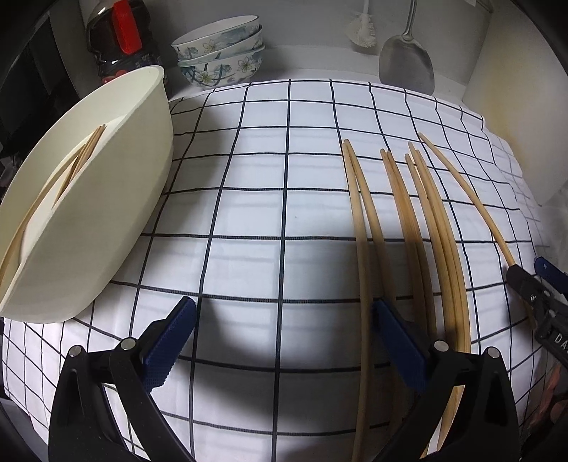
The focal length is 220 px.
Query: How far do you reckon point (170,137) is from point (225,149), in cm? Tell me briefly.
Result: Measured in 3D, the distance from point (170,137) to point (225,149) is 5.2 cm.
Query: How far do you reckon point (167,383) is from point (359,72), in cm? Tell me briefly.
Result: Measured in 3D, the distance from point (167,383) to point (359,72) is 45.5 cm.
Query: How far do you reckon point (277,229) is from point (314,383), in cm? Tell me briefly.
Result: Measured in 3D, the distance from point (277,229) to point (314,383) is 9.5 cm.
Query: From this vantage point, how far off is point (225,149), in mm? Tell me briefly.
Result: The z-distance from the camera to point (225,149) is 178 mm.
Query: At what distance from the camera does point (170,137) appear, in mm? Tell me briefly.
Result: Relative to the camera, point (170,137) sits at a depth of 148 mm.
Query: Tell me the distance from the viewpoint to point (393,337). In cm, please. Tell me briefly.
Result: The camera is separated from point (393,337) by 8.2 cm.
